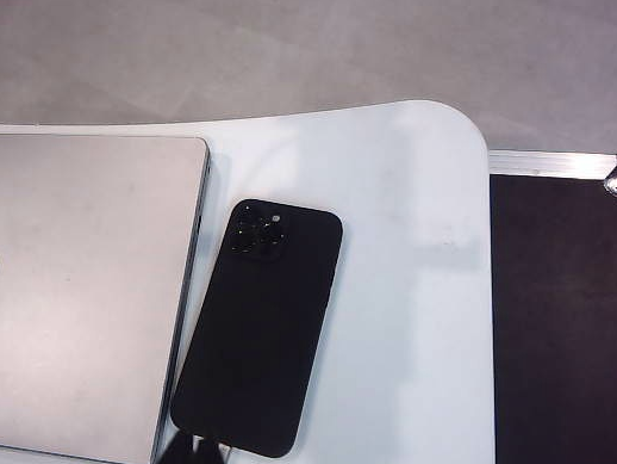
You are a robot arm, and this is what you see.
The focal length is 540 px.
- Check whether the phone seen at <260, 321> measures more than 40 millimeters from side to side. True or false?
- true
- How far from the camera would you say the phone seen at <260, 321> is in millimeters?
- I'd say 346 millimeters.
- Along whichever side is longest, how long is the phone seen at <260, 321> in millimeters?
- close to 164 millimeters
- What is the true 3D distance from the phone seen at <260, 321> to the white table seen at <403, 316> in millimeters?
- Roughly 92 millimeters in a straight line.
